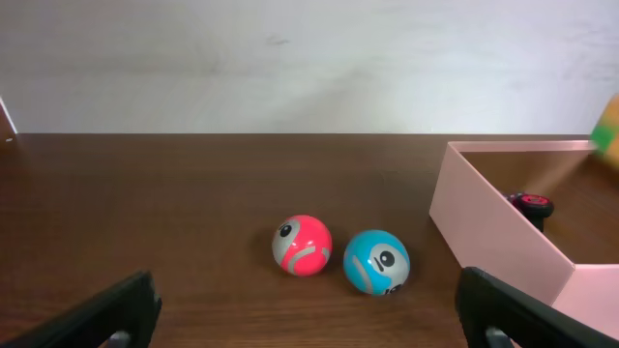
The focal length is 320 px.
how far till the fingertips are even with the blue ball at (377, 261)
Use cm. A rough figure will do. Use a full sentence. Counting only the direction the gripper points, the blue ball at (377, 261) is ahead of the jaw tips by 14 cm.
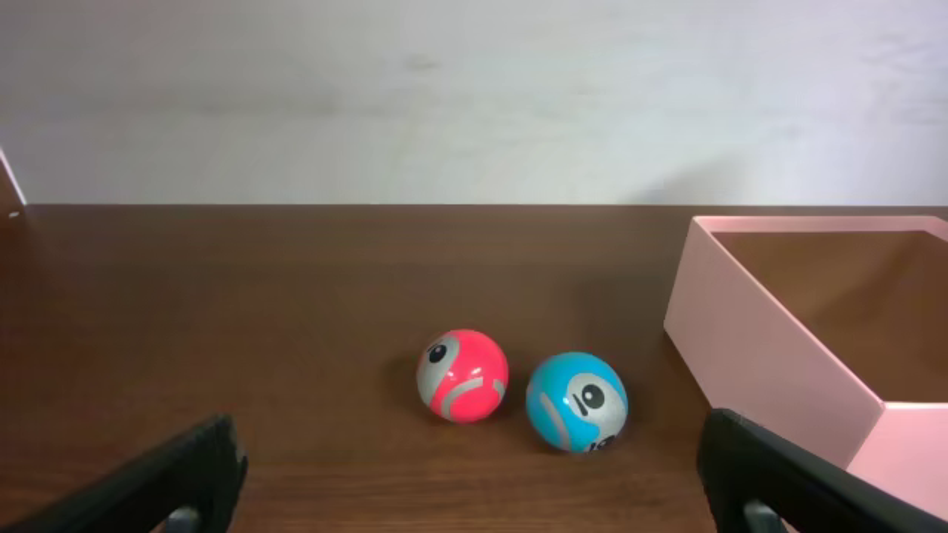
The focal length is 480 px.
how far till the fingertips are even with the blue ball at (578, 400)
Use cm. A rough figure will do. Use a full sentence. Counting only the direction the gripper points, the blue ball at (578, 400) is ahead of the jaw tips by 14 cm.
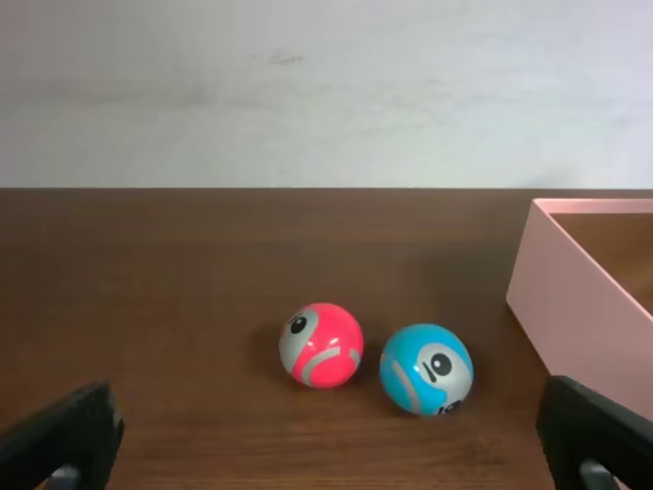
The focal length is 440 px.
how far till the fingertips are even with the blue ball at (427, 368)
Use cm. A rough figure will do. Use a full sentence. Counting only the direction the gripper points, the blue ball at (427, 368) is ahead of the jaw tips by 14 cm.
